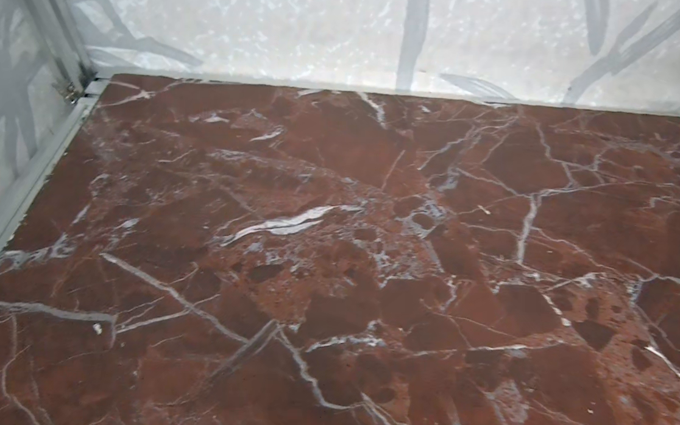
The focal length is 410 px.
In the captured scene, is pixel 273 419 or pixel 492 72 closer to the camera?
pixel 273 419

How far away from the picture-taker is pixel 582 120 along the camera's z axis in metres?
0.462

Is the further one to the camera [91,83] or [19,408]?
[91,83]

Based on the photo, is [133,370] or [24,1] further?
[24,1]

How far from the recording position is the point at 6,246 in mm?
324

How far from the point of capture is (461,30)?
0.465 metres

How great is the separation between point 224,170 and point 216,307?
0.137 m

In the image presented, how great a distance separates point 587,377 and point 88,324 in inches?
13.92

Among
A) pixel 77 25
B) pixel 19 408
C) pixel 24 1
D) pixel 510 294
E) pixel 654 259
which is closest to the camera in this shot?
pixel 19 408

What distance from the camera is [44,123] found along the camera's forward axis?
474mm

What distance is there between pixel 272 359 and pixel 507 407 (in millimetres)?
161

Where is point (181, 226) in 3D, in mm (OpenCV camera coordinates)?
(-133, 12, 344)

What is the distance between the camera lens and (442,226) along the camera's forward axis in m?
0.358

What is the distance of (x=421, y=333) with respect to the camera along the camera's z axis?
29.3 cm

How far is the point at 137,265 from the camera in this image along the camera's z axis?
0.319 meters

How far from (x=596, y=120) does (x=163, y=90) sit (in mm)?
481

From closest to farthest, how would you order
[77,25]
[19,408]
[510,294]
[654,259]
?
1. [19,408]
2. [510,294]
3. [654,259]
4. [77,25]

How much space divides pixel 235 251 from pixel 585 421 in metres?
0.275

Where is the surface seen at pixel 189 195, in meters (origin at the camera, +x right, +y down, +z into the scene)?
(-0.133, -0.012, 0.367)

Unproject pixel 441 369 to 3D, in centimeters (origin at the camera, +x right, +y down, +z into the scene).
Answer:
(7.1, 10.3, 27.7)

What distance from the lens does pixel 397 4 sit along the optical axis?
0.450 meters

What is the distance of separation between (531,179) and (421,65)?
0.603 ft

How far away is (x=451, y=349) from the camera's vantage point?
287 mm
